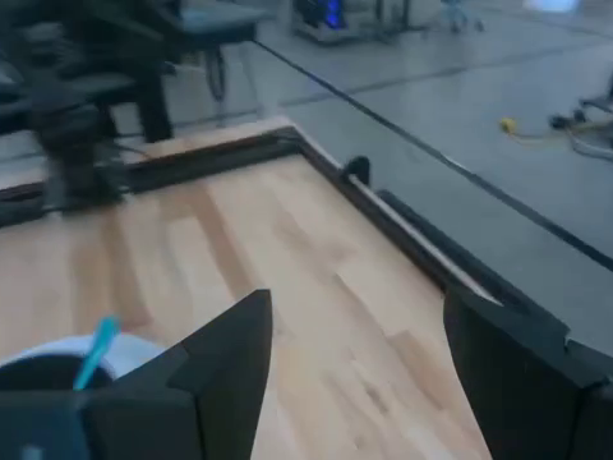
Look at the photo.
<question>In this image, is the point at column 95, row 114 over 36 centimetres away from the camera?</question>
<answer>Yes</answer>
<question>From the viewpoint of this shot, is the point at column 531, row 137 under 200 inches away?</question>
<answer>Yes</answer>
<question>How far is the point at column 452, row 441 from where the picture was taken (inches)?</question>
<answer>I'd estimate 13.9 inches.</answer>
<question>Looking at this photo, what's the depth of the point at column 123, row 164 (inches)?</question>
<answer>About 26.7 inches.</answer>
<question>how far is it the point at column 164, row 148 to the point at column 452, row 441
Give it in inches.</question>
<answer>Around 26.3 inches, point to point.</answer>
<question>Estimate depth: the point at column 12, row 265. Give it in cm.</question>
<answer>That's 55.9 centimetres.</answer>
